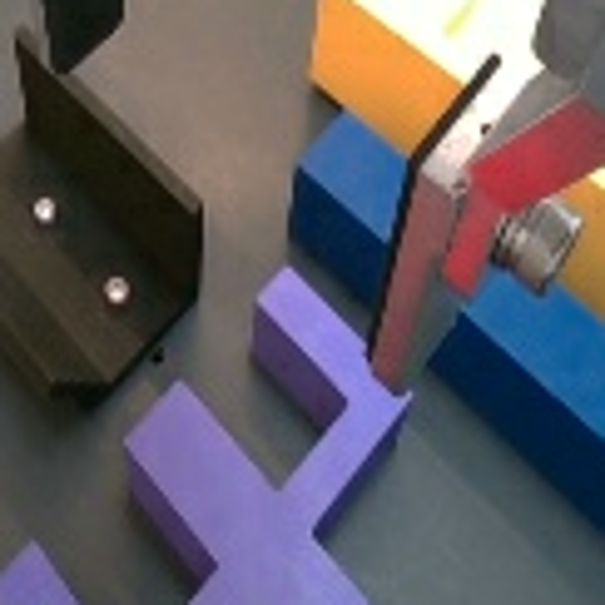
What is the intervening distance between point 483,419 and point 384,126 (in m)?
0.12

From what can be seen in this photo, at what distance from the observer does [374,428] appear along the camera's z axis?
302 millimetres

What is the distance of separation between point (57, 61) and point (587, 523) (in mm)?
256

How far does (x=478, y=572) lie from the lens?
0.31 meters

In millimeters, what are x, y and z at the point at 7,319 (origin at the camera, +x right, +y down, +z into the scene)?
(-117, 5, 294)

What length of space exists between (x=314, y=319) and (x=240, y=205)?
82mm

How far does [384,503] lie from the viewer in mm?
322

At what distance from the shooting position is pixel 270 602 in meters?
0.27

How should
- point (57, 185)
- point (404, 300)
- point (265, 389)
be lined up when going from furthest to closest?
1. point (57, 185)
2. point (265, 389)
3. point (404, 300)

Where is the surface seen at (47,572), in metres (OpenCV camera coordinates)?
(-0.089, 0.071, 0.259)

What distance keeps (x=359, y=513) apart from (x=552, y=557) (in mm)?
77

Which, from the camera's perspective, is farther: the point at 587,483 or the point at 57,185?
the point at 57,185

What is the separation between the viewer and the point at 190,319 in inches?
13.74

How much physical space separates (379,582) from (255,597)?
0.06m

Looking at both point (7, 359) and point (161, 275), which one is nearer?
point (7, 359)

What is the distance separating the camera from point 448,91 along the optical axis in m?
0.37

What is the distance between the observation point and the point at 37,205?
348 millimetres

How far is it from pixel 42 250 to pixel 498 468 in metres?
0.21

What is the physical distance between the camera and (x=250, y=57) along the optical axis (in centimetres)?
43.0

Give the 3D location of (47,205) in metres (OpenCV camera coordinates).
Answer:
(-0.119, -0.034, 0.350)

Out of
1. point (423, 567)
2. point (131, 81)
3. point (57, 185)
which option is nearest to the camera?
point (423, 567)

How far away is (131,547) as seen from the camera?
0.30 metres

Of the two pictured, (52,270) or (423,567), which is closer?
(423,567)
